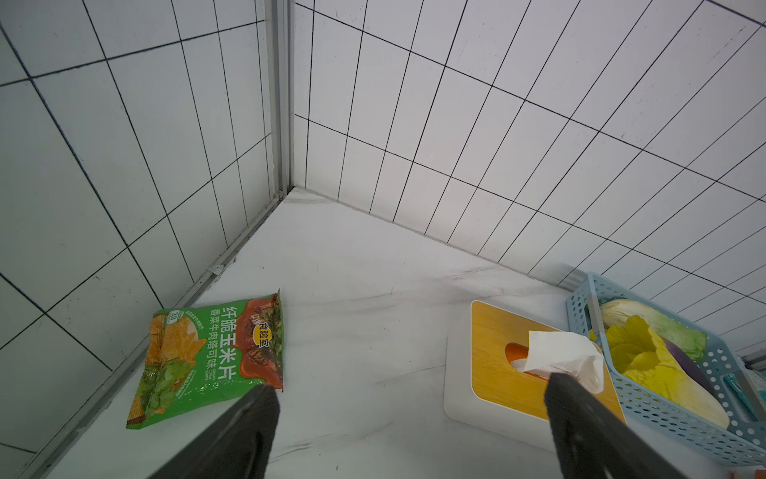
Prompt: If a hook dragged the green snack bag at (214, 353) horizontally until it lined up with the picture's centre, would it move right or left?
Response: right

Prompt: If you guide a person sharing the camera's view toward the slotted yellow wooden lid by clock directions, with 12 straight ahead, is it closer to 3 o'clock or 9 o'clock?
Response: 3 o'clock

